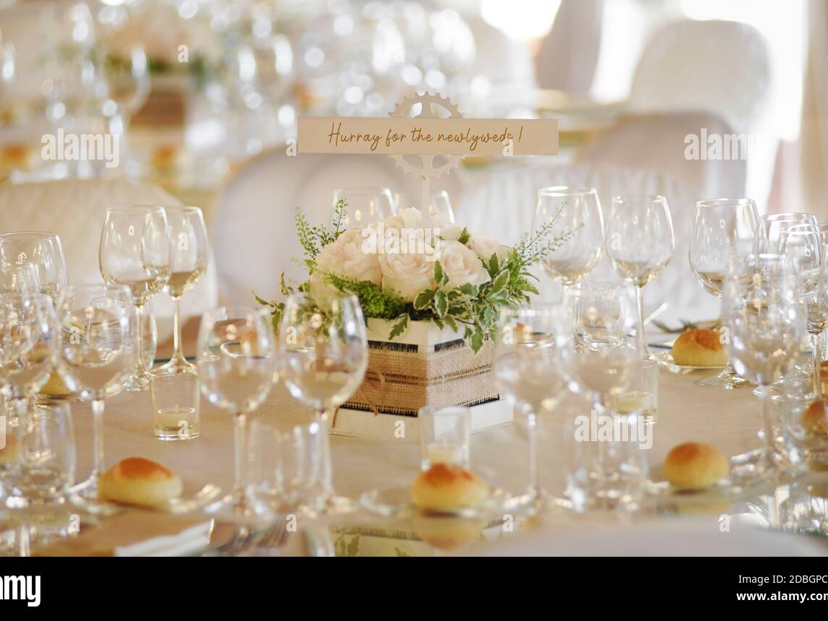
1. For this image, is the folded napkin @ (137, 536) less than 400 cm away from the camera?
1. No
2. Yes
2
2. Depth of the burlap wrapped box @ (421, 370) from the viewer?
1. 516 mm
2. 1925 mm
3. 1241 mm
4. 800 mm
2
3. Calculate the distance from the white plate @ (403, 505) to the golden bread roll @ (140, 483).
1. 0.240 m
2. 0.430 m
1
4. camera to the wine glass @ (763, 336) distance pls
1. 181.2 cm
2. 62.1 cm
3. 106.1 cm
1
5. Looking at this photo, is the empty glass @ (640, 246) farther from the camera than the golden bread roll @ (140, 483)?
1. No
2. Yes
2
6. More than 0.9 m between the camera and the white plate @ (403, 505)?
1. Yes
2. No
1
